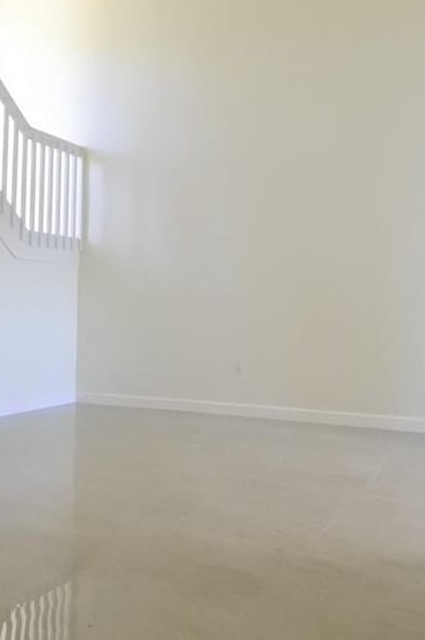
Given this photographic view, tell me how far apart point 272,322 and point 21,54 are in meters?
4.15

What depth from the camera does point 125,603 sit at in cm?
182

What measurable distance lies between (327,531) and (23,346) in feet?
11.6

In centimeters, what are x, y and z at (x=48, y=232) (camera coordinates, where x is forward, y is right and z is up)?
(544, -150, 81)

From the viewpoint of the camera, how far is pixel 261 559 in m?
2.17

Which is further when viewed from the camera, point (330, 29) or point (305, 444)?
point (330, 29)

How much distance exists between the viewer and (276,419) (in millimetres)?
5081

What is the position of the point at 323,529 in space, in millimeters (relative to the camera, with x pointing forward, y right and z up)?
(2470, 431, -810)

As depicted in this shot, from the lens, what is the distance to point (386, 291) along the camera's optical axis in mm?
4753

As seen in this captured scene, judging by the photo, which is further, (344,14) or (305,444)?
(344,14)

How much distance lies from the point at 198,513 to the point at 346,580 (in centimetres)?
79

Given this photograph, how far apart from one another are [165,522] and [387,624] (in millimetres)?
1030

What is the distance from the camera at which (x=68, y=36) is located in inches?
241

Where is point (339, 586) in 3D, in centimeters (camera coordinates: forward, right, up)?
(197, 39, -82)

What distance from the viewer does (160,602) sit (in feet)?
6.02

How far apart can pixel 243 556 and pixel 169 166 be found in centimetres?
406

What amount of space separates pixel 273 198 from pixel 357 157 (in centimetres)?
75

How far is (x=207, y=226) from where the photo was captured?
537 cm

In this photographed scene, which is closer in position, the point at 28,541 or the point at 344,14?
the point at 28,541

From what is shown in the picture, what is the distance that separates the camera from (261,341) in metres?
5.17

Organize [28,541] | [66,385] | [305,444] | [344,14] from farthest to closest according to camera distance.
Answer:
1. [66,385]
2. [344,14]
3. [305,444]
4. [28,541]

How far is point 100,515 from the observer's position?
8.48 feet

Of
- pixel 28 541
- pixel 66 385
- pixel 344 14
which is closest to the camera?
pixel 28 541
